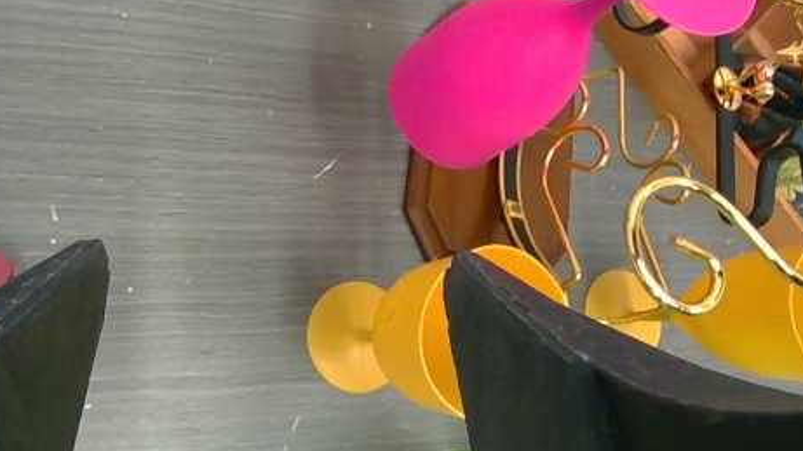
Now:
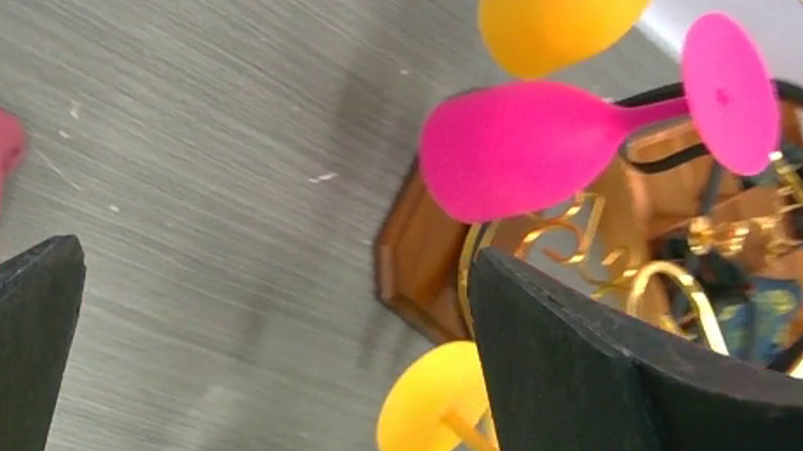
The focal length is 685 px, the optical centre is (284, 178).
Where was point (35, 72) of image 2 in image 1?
[2, 194]
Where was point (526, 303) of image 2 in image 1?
on the gripper
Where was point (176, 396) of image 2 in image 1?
[261, 440]
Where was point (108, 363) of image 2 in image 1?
[182, 436]
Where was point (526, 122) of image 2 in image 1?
[482, 53]
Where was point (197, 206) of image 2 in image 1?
[209, 252]
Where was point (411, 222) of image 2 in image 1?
[432, 174]
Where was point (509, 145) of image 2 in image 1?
[475, 83]
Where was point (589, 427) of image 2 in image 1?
on the gripper
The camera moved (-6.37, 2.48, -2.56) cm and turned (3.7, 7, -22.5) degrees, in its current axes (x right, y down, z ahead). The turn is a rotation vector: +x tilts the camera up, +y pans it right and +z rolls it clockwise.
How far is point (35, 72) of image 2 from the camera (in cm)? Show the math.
Match in image 1: (2, 194)
Lens distortion: small
With the camera's turn undone = (2, 194) rotated by (-3.7, -7, 22.5) degrees = (-91, 107)
Disparity in x = -91 - 35 = -126 px
Pixels from centre = -91 - 284 = -375 px
Depth = (focal length · move right - pixels from centre · move ahead) / disparity = (685 · (-6.37) - (-375) · (-2.56)) / (-126) = (-4363.45 - 960) / (-126) = -5323.45 / (-126) = 42.2 cm
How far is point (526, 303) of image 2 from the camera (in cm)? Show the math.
Match in image 1: it moves with the camera, so can't triangulate
Estimated depth ≈ 11.5 cm
